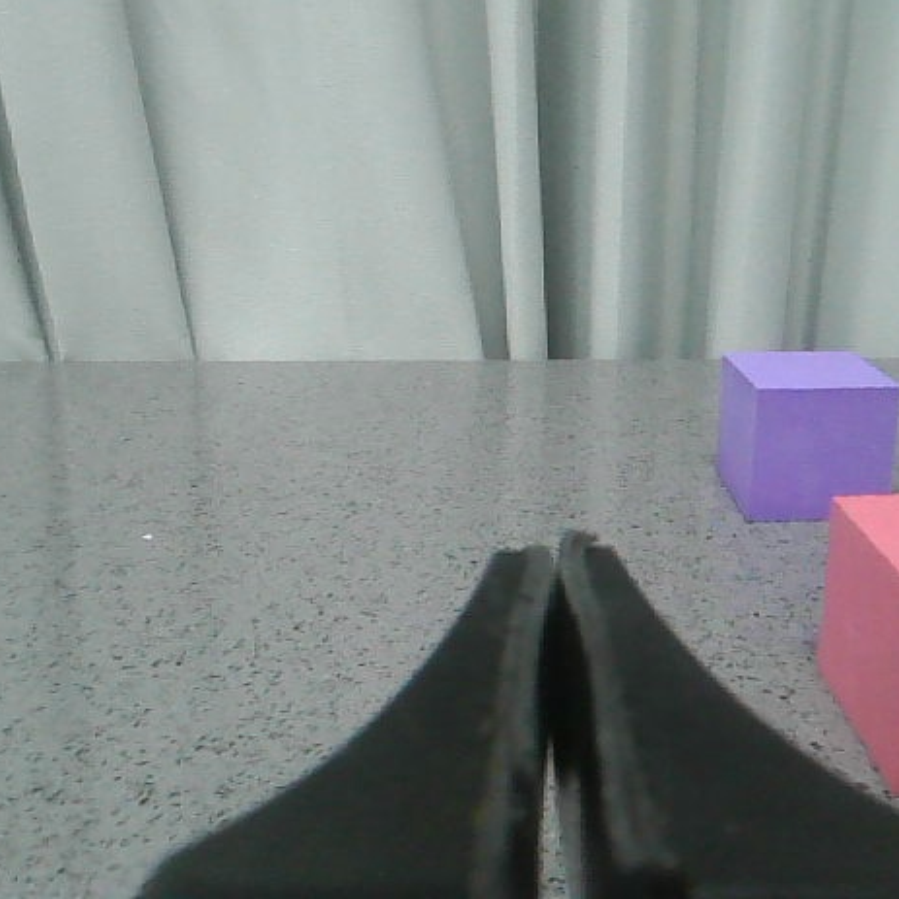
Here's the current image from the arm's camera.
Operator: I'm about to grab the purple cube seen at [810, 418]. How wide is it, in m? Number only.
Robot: 0.080
